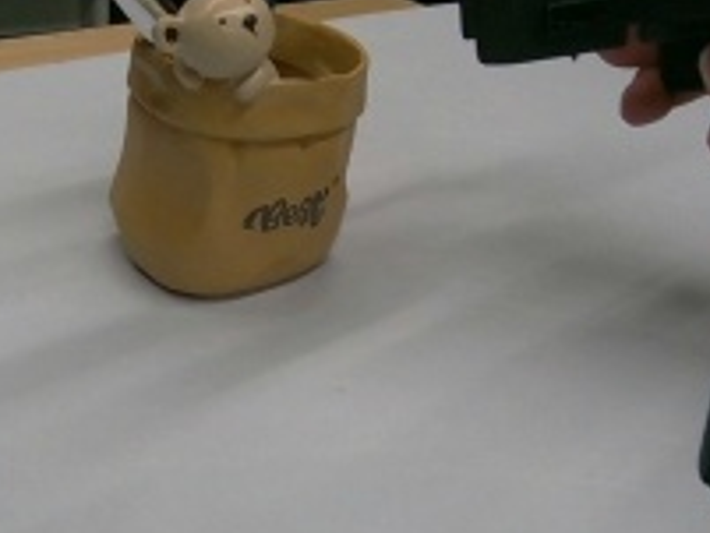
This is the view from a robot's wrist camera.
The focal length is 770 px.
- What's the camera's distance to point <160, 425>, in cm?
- 20.7 centimeters.
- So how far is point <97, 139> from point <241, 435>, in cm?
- 19.1 centimeters.
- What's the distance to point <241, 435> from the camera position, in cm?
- 21.2 centimeters.
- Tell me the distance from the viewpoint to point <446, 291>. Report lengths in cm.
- 29.4 centimeters.
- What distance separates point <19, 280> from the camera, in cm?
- 24.8 centimeters.
